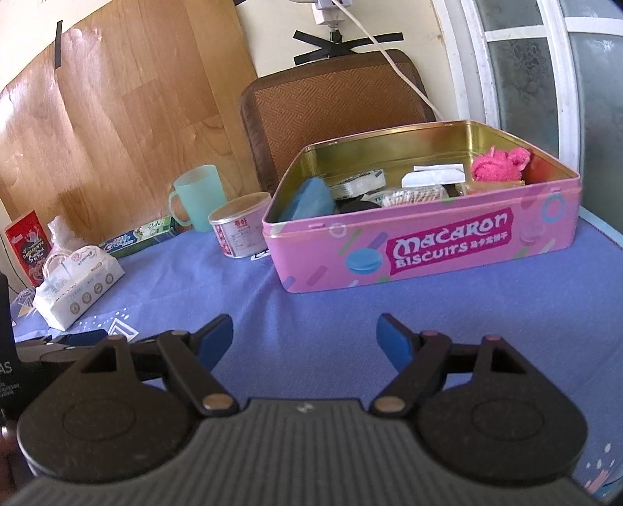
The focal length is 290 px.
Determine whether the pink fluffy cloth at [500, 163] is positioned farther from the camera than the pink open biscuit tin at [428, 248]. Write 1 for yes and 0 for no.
1

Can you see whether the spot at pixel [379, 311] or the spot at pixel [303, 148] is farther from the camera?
the spot at pixel [303, 148]

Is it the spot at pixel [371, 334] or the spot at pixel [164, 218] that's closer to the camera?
the spot at pixel [371, 334]

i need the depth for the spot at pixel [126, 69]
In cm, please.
41.9 cm

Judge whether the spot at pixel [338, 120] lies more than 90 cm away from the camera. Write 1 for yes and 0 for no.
0

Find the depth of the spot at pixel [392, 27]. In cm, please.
45.1 cm

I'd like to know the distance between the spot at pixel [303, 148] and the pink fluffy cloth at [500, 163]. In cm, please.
30.9 cm

